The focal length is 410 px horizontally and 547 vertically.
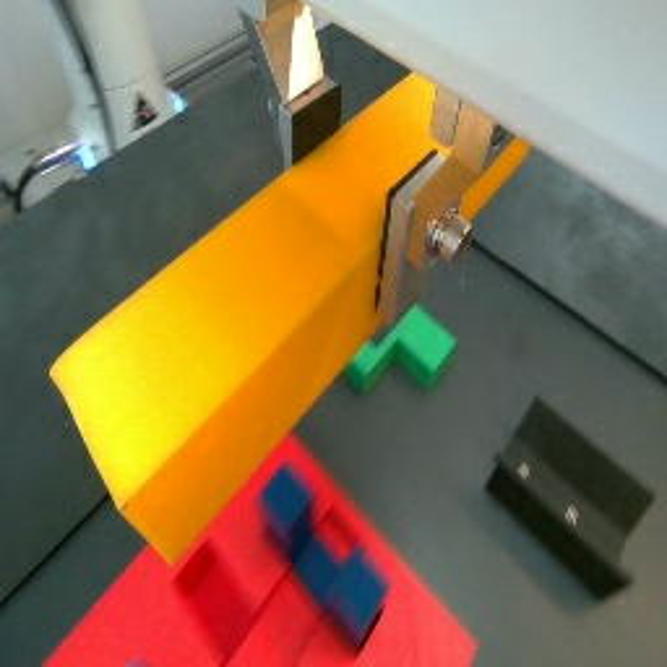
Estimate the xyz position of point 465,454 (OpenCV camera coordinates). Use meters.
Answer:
(0.148, 0.094, 0.432)

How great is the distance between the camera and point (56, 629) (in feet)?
1.152

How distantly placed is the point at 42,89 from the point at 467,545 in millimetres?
860

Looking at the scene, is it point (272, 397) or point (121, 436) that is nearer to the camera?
point (121, 436)

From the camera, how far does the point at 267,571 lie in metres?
0.324

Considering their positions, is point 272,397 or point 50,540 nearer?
point 272,397

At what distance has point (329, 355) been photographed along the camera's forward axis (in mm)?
142

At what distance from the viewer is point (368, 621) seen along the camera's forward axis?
25.9cm

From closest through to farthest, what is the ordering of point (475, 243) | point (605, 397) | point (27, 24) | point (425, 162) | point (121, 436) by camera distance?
point (121, 436) → point (425, 162) → point (605, 397) → point (475, 243) → point (27, 24)

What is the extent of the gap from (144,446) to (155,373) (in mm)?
16

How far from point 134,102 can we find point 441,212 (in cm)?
51.3

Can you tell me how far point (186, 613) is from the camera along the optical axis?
1.014ft

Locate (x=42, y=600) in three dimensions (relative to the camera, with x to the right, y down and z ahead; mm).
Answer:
(-253, 177, 361)

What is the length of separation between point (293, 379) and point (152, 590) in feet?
0.867

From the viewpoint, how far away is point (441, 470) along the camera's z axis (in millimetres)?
423

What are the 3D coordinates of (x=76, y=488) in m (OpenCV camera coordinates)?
(-0.237, 0.109, 0.385)

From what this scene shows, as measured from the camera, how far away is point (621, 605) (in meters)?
0.364

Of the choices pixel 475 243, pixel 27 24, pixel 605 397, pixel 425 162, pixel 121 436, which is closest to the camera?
pixel 121 436

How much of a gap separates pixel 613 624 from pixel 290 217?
409mm

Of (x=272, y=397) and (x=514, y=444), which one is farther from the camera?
(x=514, y=444)

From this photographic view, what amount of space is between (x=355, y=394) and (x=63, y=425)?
29.3 centimetres

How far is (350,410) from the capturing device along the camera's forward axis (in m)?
0.455

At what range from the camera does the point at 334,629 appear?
12.02 inches
